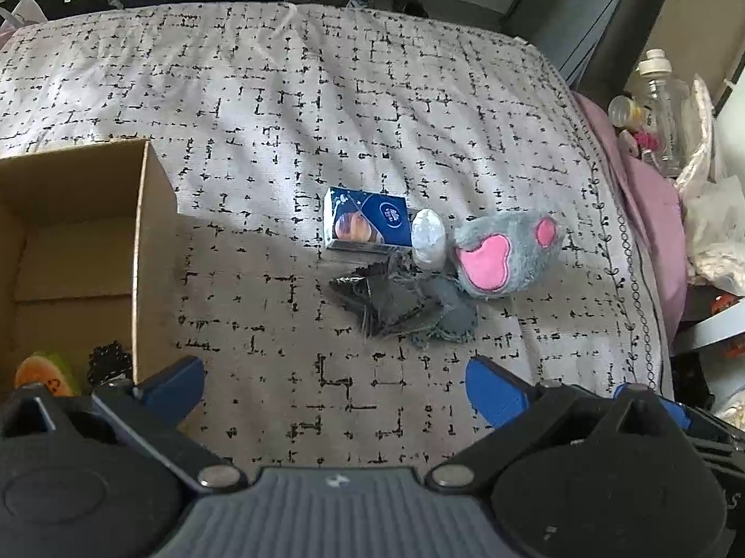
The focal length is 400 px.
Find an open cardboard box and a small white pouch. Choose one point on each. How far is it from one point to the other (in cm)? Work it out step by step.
Open cardboard box: pixel (157, 249), depth ≈ 23.8 cm
Small white pouch: pixel (428, 237), depth ≈ 31.7 cm
Gap in the image plane ≈ 18.9 cm
Depth gap = 31.7 − 23.8 = 7.9 cm
Distance = √(gap in the image plane² + depth gap²) = √(18.9² + 7.9²) = 20.5 cm
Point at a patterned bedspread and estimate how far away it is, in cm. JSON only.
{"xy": [287, 119], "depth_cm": 38.3}
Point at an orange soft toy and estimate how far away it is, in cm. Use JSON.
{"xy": [43, 375], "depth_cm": 21.2}
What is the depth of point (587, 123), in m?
0.470
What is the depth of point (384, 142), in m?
0.396
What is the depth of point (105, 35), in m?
0.398
